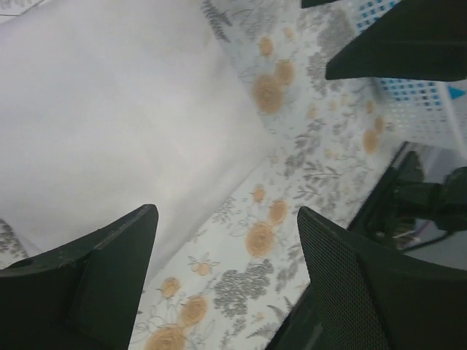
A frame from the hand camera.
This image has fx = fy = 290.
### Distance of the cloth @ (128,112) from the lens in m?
~0.251 meters

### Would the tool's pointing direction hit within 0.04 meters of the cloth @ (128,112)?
nope

